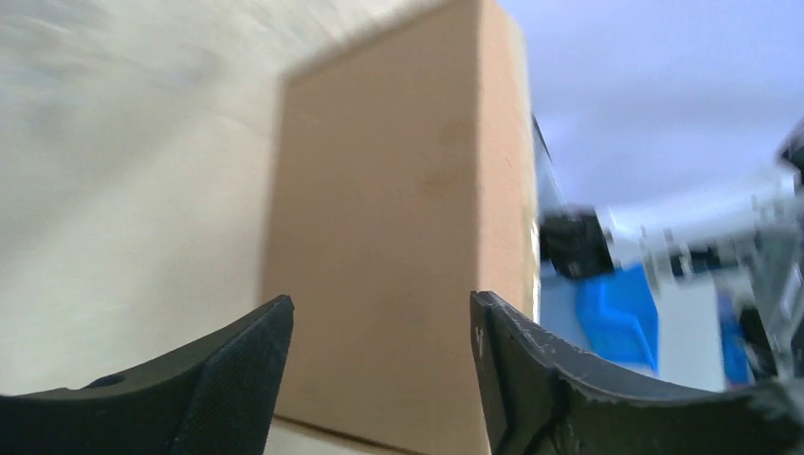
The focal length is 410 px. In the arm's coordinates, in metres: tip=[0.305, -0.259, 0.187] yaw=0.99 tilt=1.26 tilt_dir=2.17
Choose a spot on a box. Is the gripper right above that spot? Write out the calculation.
Box: at (403, 209)
Spot straight below the gripper: (185, 310)
Gap right in the picture: about 0.061 m
Gap up in the picture: about 0.057 m
Picture right, in the arm's axes = (cos(yaw), sin(yaw)) = (cos(0.99), sin(0.99)) = (0.549, 0.836)
Picture up, in the arm's axes = (-sin(yaw), cos(yaw)) = (-0.836, 0.549)
Move = gap right * picture right + gap up * picture up = 0.061 * (0.549, 0.836) + 0.057 * (-0.836, 0.549) = (-0.014, 0.082) m
Goal = tip + move = (0.305, -0.259) + (-0.014, 0.082) = (0.291, -0.177) m
Length of the move = sqrt((-0.014)^2 + 0.082^2) = 0.083 m
Lined up (within 0.02 m)? 0.083 >= 0.02, so no
